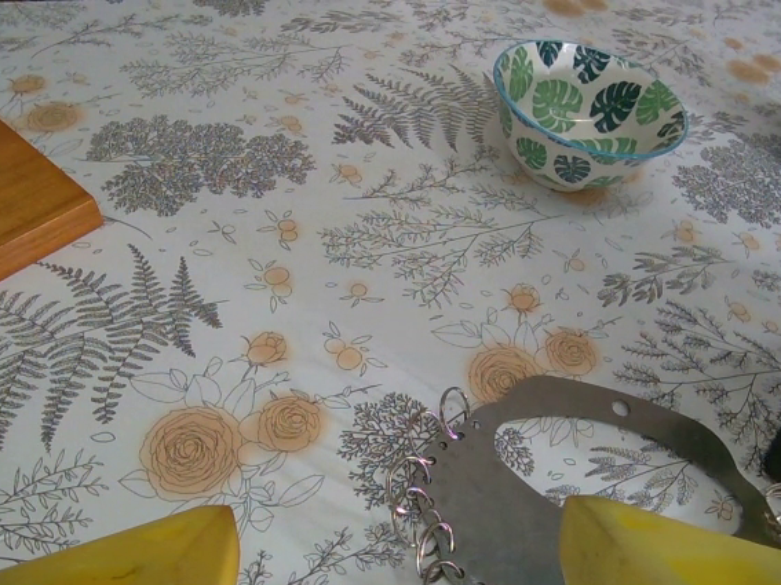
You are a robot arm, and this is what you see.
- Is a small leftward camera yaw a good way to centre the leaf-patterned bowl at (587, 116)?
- no
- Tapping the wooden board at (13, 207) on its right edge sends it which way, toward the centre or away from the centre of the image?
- away from the centre
